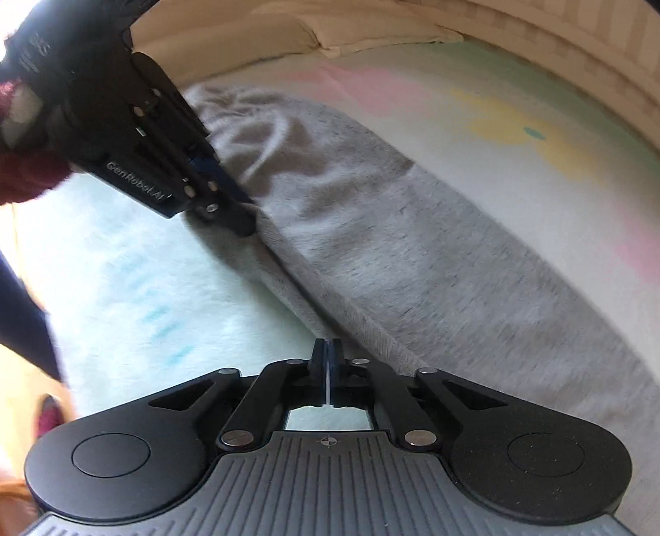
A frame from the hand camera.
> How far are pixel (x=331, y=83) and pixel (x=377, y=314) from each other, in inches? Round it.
18 inches
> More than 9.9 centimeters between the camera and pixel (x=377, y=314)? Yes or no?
yes
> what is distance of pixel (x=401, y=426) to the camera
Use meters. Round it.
0.06 meters
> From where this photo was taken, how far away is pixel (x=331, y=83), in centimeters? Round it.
48 centimeters
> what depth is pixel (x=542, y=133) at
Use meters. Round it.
0.43 meters
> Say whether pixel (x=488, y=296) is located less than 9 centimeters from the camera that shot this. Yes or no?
no
